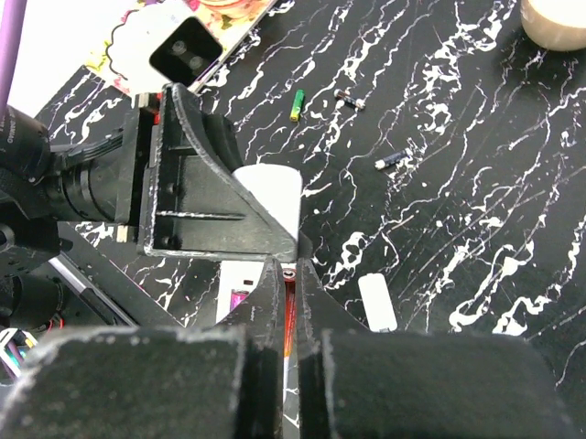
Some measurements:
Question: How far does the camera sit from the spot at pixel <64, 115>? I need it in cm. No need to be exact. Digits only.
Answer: 55

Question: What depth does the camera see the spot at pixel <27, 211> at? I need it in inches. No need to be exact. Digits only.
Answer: 9

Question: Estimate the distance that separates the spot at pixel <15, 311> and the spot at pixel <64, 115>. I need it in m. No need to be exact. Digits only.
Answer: 0.32

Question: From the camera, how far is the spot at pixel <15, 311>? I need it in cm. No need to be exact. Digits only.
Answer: 38

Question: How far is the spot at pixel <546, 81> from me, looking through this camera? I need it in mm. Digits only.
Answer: 418

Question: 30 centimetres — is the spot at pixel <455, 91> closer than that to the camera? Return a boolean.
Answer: False

